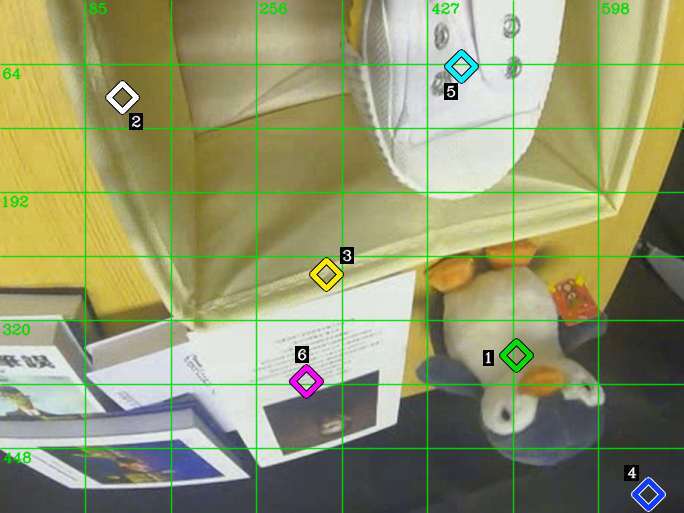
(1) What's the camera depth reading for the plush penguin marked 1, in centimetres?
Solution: 38.0 cm
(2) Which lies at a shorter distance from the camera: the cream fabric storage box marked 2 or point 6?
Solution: the cream fabric storage box marked 2
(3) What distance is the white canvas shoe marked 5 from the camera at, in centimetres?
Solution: 13.6 cm
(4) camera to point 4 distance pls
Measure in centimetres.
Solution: 53.8 cm
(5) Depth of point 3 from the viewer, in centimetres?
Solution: 18.9 cm
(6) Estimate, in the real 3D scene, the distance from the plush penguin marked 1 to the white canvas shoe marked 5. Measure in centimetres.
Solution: 31.3 cm
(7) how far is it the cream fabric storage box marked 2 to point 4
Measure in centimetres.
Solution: 81.6 cm
